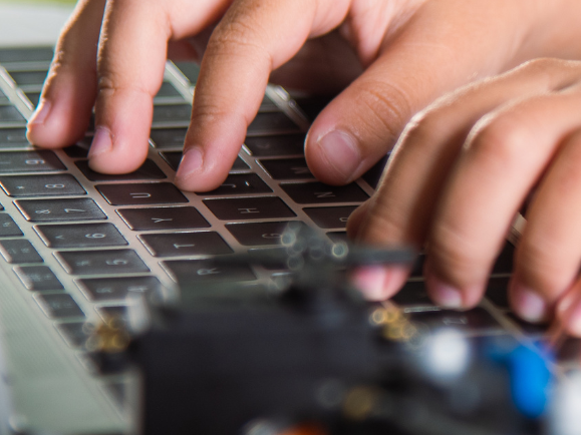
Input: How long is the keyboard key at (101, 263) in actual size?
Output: 1.7cm
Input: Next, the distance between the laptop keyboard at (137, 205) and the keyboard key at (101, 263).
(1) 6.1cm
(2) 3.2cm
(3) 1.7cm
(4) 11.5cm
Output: 2
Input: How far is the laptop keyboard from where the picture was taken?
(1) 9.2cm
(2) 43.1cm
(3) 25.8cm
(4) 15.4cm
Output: 2
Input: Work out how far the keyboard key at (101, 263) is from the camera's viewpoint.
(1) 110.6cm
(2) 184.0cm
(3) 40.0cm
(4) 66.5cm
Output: 3
